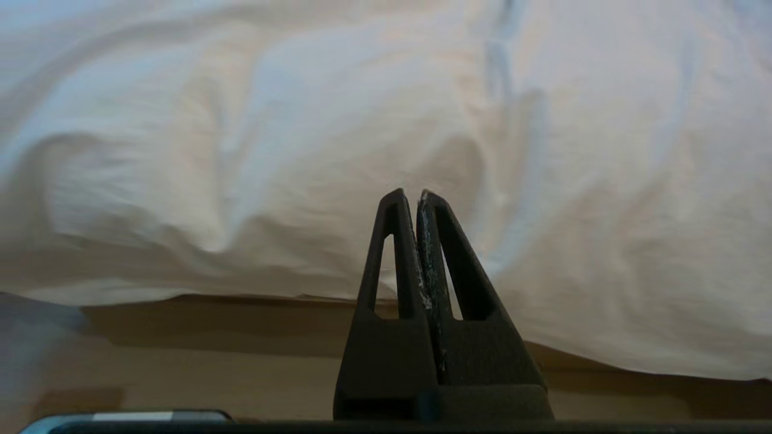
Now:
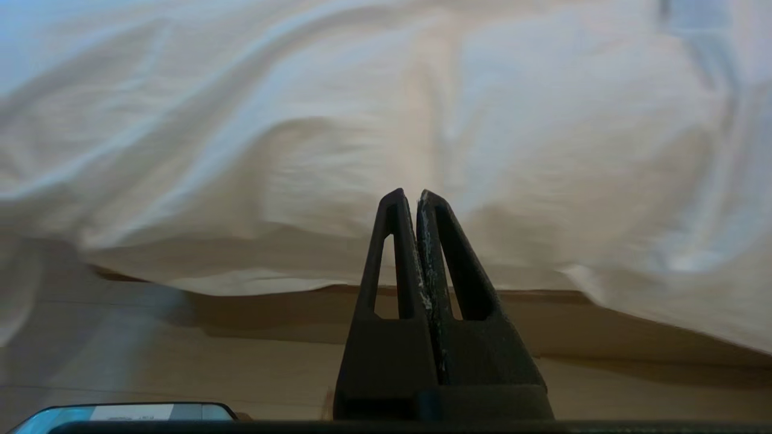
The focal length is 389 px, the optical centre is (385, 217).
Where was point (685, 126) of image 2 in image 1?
[447, 135]
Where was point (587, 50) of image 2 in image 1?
[368, 60]
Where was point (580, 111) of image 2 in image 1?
[345, 122]
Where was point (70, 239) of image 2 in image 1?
out of view
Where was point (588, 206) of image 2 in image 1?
[363, 217]
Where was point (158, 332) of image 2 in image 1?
[64, 341]
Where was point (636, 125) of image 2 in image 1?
[397, 135]
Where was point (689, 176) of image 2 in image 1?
[459, 186]
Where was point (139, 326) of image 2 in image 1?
[45, 335]
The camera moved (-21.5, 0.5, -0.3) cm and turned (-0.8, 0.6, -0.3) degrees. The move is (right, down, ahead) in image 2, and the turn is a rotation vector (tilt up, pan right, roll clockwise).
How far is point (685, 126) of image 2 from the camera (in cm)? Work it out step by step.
Same point in image 1: (447, 135)
Lens distortion: small
Corrected for the turn = (447, 135) rotated by (0.8, -0.6, 0.3) degrees = (443, 130)
Parallax in x = 443 - 685 = -242 px
Pixels from centre = 443 - 385 = 58 px
Depth = (focal length · move right - pixels from centre · move ahead) / parallax = (389 · (-21.5) - 58 · (-0.3)) / (-242) = (-8363.5 - (-17.4)) / (-242) = -8346.1 / (-242) = 34.5 cm
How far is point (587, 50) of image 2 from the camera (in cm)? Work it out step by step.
Same point in image 1: (368, 60)
Lens distortion: small
Corrected for the turn = (368, 60) rotated by (0.8, -0.6, 0.3) degrees = (365, 53)
Parallax in x = 365 - 587 = -222 px
Pixels from centre = 365 - 385 = -20 px
Depth = (focal length · move right - pixels from centre · move ahead) / parallax = (389 · (-21.5) - (-20) · (-0.3)) / (-222) = (-8363.5 - 6) / (-222) = -8369.5 / (-222) = 37.7 cm
